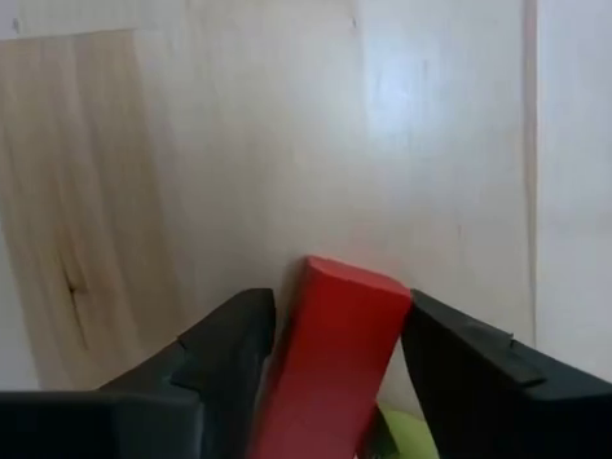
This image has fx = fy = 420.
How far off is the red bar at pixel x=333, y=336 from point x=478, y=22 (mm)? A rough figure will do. 79 millimeters
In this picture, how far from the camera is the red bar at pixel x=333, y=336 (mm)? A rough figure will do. 91 millimeters
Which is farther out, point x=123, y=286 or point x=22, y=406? point x=123, y=286
